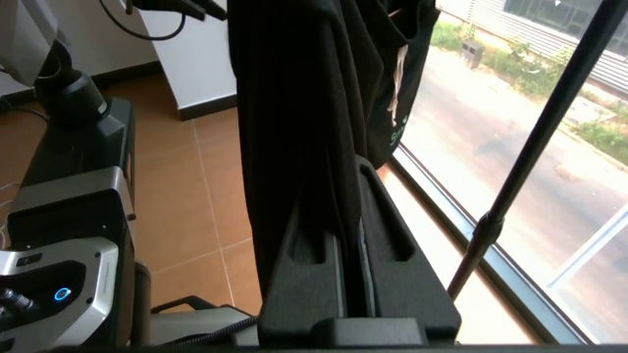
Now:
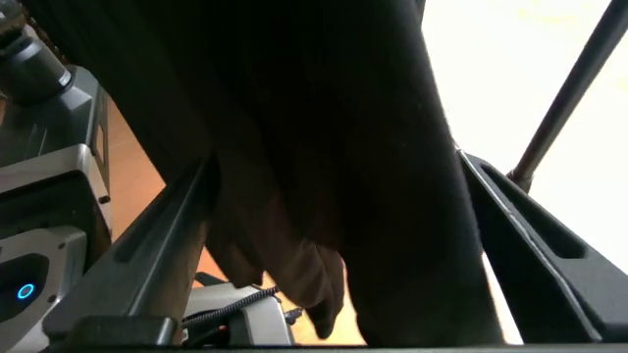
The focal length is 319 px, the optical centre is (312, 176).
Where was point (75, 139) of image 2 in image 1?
[109, 162]
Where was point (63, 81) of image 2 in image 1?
[101, 110]
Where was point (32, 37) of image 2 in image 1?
[82, 72]
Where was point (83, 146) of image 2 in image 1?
[118, 168]
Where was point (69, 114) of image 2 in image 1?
[103, 139]
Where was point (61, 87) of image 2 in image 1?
[99, 115]
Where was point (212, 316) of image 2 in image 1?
[202, 340]
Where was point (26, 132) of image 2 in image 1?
[65, 153]
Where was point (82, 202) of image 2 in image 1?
[112, 218]
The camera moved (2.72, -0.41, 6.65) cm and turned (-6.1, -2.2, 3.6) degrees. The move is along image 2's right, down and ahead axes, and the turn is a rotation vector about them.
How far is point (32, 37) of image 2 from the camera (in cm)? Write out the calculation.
In image 1: (82, 72)
Lens distortion: small
With the camera's turn undone = (82, 72) rotated by (6.1, 2.2, -3.6) degrees = (85, 51)
Shift in x = 85 - 32 = 53 px
Pixels from centre = 85 - 312 = -227 px
Depth = (focal length · move right - pixels from centre · move ahead) / shift = (319 · 2.72 - (-227) · 6.65) / 53 = (867.68 - (-1509.55)) / 53 = 2377.23 / 53 = 44.9 cm
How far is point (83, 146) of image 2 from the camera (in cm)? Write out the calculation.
In image 1: (118, 168)
Lens distortion: small
With the camera's turn undone = (118, 168) rotated by (6.1, 2.2, -3.6) degrees = (132, 146)
Shift in x = 132 - 83 = 49 px
Pixels from centre = 132 - 312 = -180 px
Depth = (focal length · move right - pixels from centre · move ahead) / shift = (319 · 2.72 - (-180) · 6.65) / 49 = (867.68 - (-1197)) / 49 = 2064.68 / 49 = 42.1 cm
